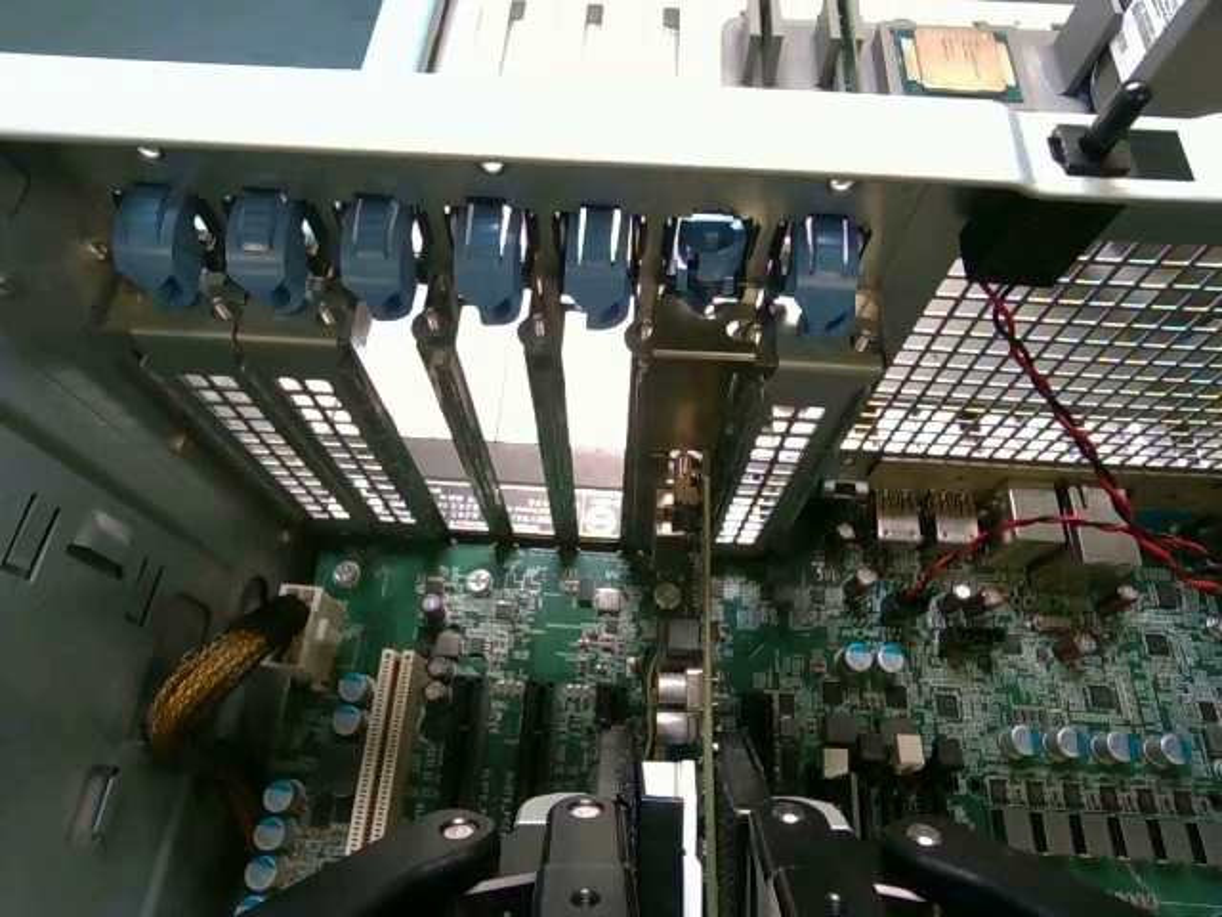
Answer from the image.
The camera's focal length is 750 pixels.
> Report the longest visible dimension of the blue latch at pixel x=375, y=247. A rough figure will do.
Approx. 2 cm.
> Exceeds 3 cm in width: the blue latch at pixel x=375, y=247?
No.
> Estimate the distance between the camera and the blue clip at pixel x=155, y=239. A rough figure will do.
Approx. 13 cm.
